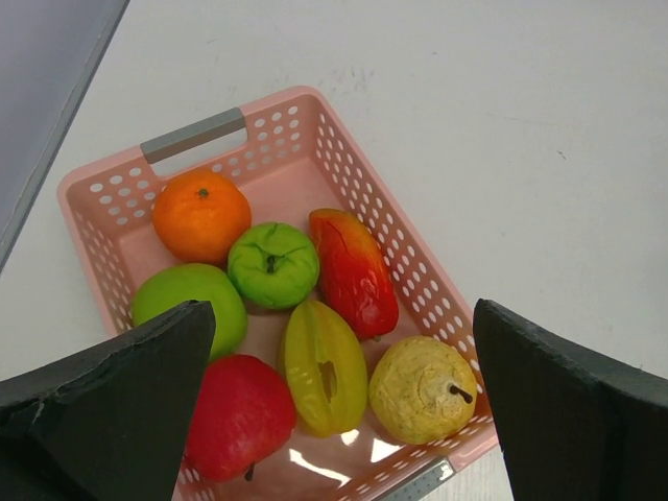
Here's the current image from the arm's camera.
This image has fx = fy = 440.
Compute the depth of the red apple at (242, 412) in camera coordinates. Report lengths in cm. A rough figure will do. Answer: Somewhere near 27 cm.
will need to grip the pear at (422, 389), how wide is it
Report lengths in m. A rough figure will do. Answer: Probably around 0.07 m.
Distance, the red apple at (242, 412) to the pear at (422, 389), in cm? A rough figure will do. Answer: It comes to 11 cm.
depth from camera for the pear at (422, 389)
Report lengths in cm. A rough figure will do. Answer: Maybe 27 cm.
